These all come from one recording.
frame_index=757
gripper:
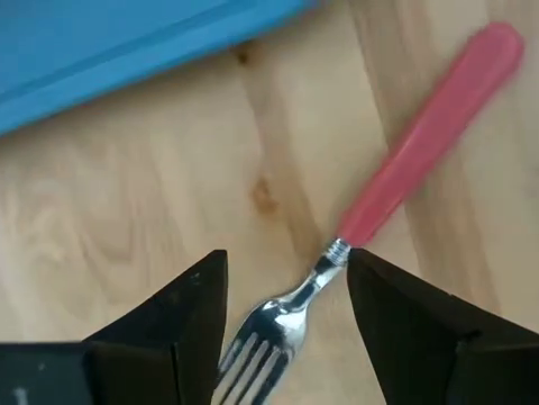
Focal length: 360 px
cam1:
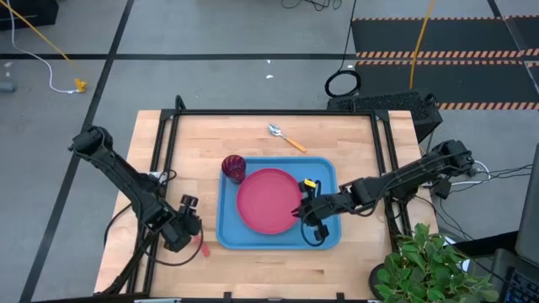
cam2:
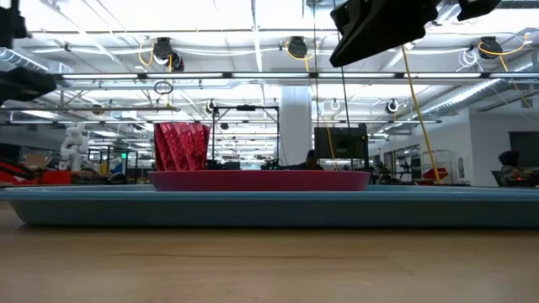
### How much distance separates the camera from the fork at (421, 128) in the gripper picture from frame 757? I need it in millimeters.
Depth: 151 millimetres.

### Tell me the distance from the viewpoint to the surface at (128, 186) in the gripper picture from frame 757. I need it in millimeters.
It's 164 millimetres away.

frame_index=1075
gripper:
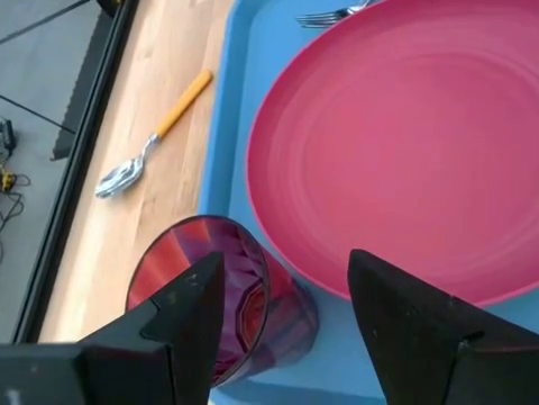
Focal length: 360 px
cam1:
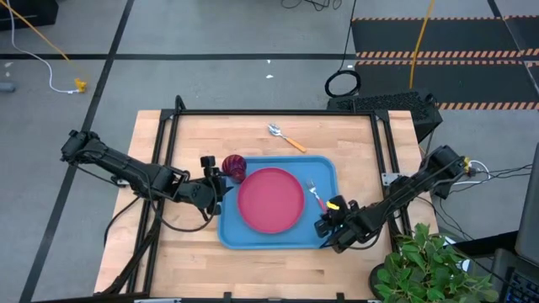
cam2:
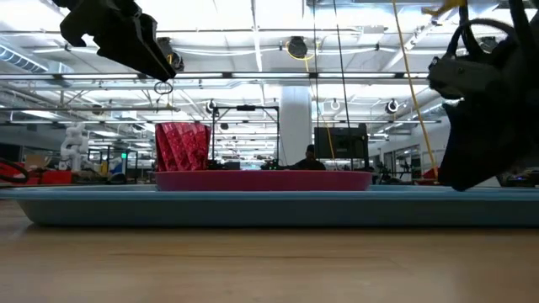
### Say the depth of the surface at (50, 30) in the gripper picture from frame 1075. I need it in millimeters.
2898 millimetres, roughly.

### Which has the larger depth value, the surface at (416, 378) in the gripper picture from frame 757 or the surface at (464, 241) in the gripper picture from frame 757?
The surface at (464, 241) in the gripper picture from frame 757 is the farther one.

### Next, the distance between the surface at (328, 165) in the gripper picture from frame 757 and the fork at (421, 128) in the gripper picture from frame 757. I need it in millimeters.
They're about 40 millimetres apart.

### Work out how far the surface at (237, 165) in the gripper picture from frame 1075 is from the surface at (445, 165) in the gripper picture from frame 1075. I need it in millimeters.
Roughly 180 millimetres.

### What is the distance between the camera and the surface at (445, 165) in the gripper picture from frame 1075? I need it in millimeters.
262 millimetres or so.

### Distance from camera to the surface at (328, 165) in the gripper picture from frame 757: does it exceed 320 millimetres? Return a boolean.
false

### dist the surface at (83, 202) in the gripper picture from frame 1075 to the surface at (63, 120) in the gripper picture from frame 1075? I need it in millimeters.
approx 2201 millimetres

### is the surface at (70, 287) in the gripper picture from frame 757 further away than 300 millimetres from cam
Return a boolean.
false

